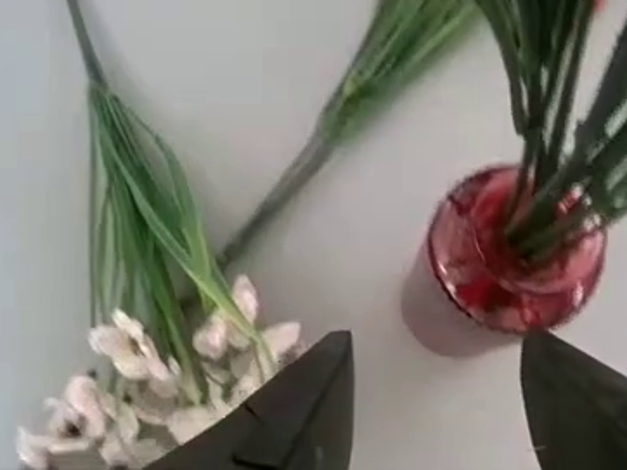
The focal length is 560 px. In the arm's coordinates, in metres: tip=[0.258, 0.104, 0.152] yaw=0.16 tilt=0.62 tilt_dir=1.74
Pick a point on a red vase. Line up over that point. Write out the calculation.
Red vase: pixel (517, 267)
Spot straight below the gripper: (410, 390)
Error right in the picture ≈ 0.024 m
Error up in the picture ≈ 0.027 m
Picture right, in the arm's axes = (cos(yaw), sin(yaw)) = (cos(0.16), sin(0.16)) = (0.987, 0.159)
Picture up, in the arm's axes = (-sin(yaw), cos(yaw)) = (-0.159, 0.987)
Move = error right × picture right + error up × picture up = 0.024 × (0.987, 0.159) + 0.027 × (-0.159, 0.987) = (0.019, 0.030) m
Target = tip + move = (0.258, 0.104) + (0.019, 0.030) = (0.277, 0.134) m
Distance to move = √(0.019² + 0.030²) = 0.036 m
Lined up already (within 0.02 m)? 0.036 ≥ 0.02, so no
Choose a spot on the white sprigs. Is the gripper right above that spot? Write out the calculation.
White sprigs: pixel (153, 380)
Spot straight below the gripper: (410, 390)
Error right in the picture ≈ -0.105 m
Error up in the picture ≈ 0.002 m
Picture right, in the arm's axes = (cos(yaw), sin(yaw)) = (cos(0.16), sin(0.16)) = (0.987, 0.159)
Picture up, in the arm's axes = (-sin(yaw), cos(yaw)) = (-0.159, 0.987)
Move = error right × picture right + error up × picture up = -0.105 × (0.987, 0.159) + 0.002 × (-0.159, 0.987) = (-0.104, -0.015) m
Target = tip + move = (0.258, 0.104) + (-0.104, -0.015) = (0.154, 0.089) m
Distance to move = √((-0.104)² + (-0.015)²) = 0.105 m
Lined up (within 0.02 m)? 0.105 ≥ 0.02, so no
